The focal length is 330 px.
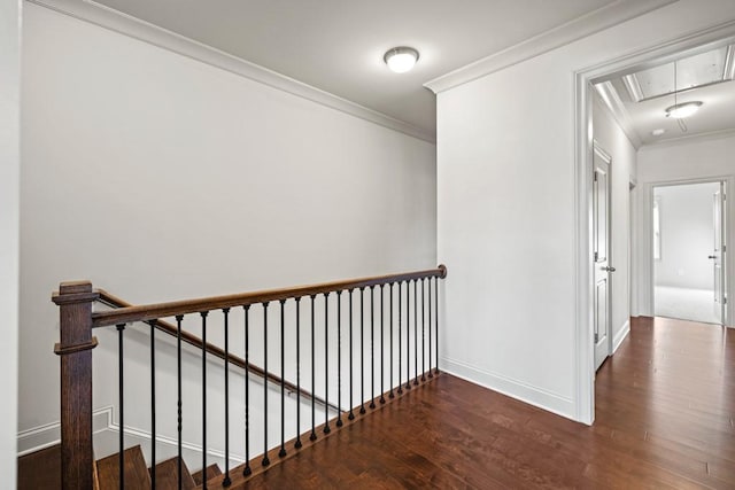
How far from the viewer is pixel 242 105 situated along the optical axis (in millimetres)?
2691

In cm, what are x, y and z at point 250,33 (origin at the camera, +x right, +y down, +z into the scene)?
(-82, -148, 229)

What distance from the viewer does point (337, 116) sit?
341 centimetres

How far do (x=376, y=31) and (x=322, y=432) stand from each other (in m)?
2.68

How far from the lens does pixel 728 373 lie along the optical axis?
9.48 ft

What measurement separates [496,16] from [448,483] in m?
2.74

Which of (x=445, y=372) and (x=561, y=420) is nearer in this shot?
(x=561, y=420)

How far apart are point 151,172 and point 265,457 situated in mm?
1940

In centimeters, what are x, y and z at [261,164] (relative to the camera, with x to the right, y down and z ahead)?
(-91, -69, 281)

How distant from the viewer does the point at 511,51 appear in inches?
96.3

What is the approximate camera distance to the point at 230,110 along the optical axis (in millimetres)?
2609

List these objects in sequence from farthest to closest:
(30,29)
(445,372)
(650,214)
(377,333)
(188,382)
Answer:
(650,214) > (377,333) > (445,372) > (188,382) > (30,29)

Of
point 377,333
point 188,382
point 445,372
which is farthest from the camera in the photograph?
point 377,333

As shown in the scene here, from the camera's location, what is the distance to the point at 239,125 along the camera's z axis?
267 cm

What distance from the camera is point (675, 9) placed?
1.84 m

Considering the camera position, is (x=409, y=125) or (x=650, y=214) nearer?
(x=409, y=125)

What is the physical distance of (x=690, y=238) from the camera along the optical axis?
7.59 m

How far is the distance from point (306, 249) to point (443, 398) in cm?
174

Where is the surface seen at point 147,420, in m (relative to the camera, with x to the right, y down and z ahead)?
(-1.47, 1.18, 2.19)

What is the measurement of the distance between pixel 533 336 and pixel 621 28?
209cm

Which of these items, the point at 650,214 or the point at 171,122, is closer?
the point at 171,122

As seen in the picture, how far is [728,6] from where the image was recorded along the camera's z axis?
5.56 ft

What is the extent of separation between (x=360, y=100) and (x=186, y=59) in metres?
1.61
